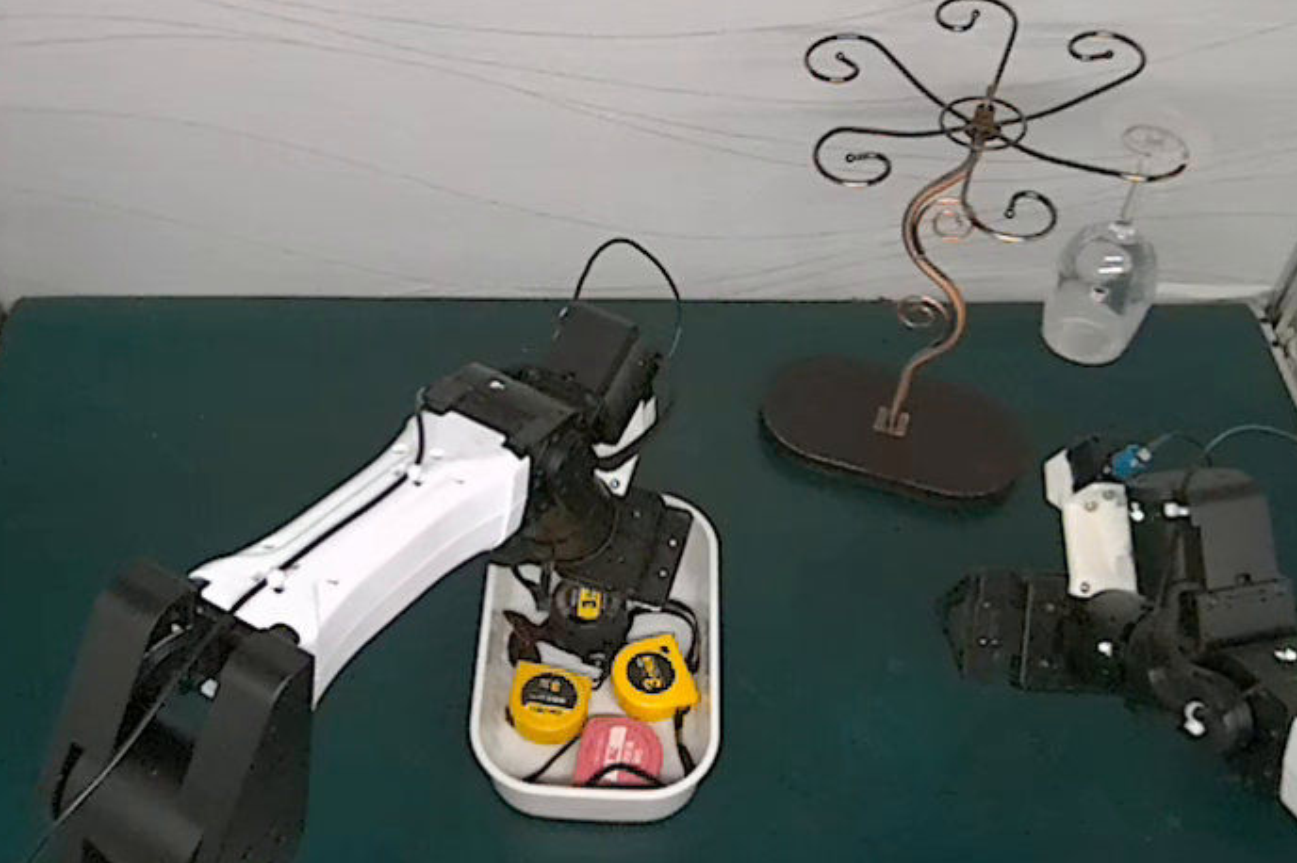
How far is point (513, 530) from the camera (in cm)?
68.7
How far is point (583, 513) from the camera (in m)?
0.79
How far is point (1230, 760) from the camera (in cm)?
63.5
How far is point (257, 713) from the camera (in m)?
0.51
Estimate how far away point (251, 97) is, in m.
1.09
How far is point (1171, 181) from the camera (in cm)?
84.8
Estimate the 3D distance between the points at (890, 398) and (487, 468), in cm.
54.0
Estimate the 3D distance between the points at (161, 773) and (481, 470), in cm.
20.3
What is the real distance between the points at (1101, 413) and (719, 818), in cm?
48.4
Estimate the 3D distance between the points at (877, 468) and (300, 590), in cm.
65.3
